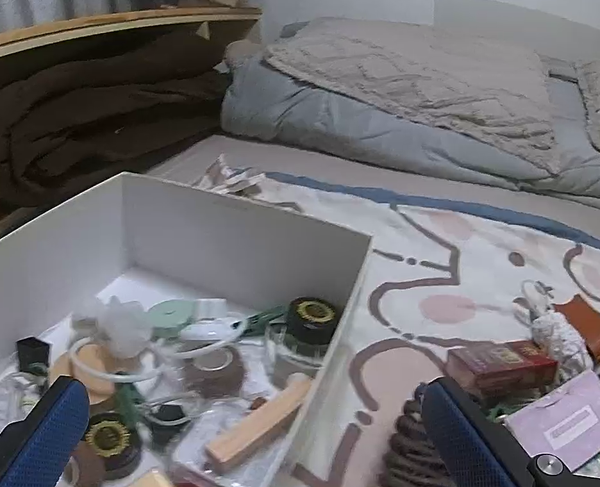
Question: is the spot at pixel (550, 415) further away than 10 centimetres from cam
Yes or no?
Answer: Yes

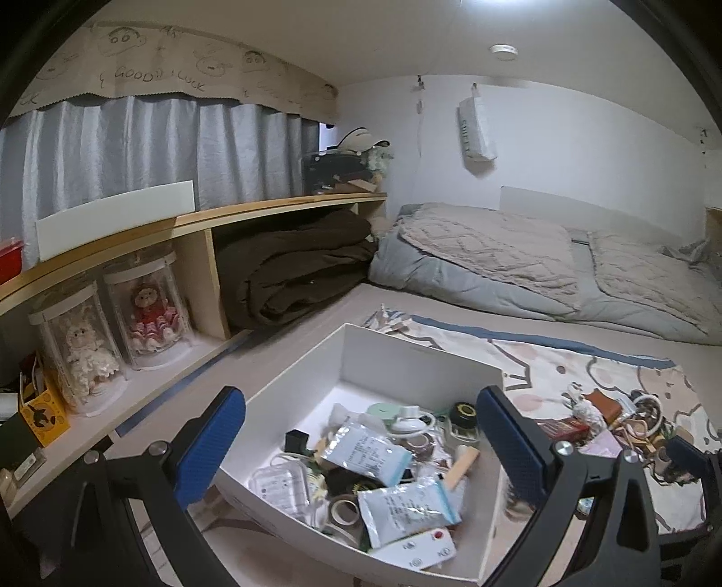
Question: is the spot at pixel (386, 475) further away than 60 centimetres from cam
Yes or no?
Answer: No

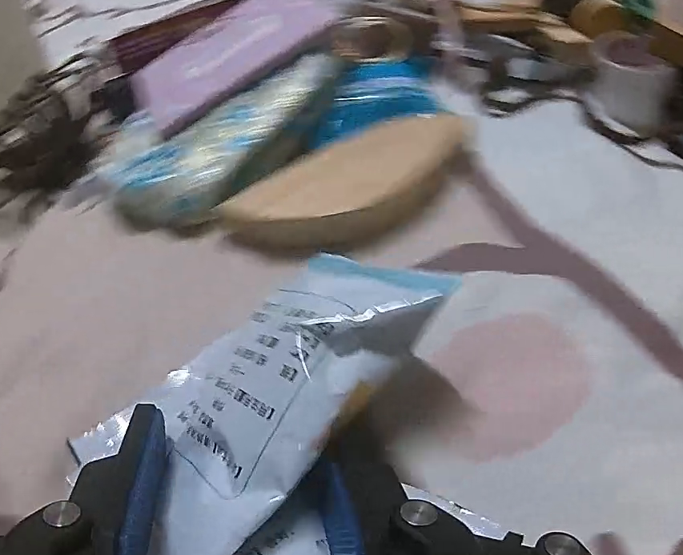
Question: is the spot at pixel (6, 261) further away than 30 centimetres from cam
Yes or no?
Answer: No

